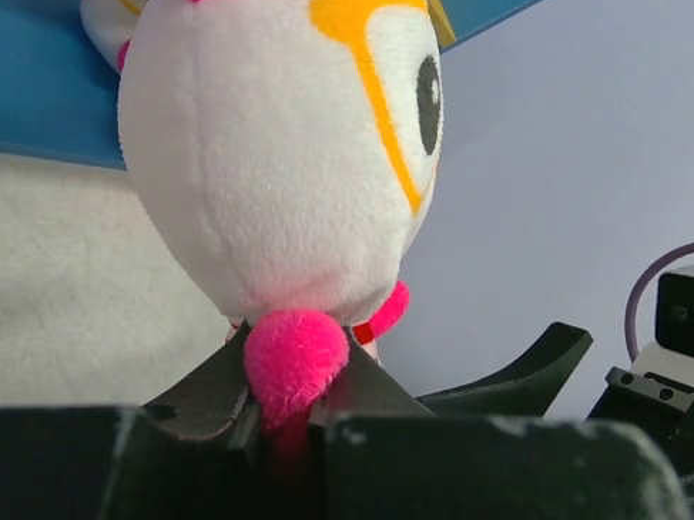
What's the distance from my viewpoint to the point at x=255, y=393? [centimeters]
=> Close to 8.3 cm.
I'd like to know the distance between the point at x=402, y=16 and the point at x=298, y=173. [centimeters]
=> It's about 3.7 cm.
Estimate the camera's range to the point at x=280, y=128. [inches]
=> Roughly 3.6 in from the viewpoint.
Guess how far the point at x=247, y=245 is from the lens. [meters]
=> Close to 0.095 m.
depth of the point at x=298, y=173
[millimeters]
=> Roughly 94 mm from the viewpoint.
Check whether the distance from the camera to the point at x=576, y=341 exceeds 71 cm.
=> No
